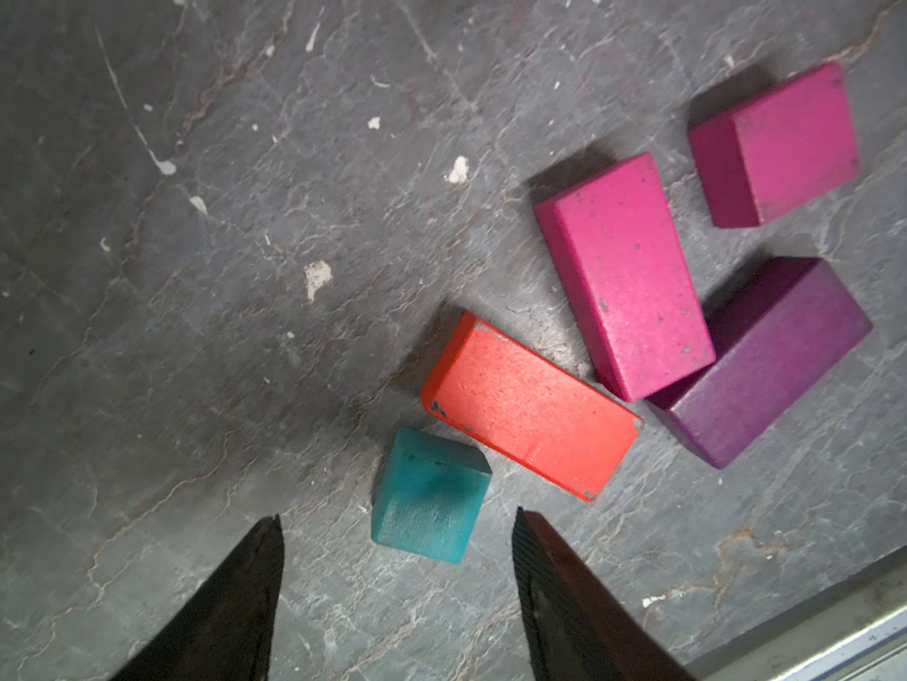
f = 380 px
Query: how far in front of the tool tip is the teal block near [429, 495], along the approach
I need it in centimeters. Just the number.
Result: 1.8
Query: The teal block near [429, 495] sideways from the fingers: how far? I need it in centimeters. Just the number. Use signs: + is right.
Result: +0.9
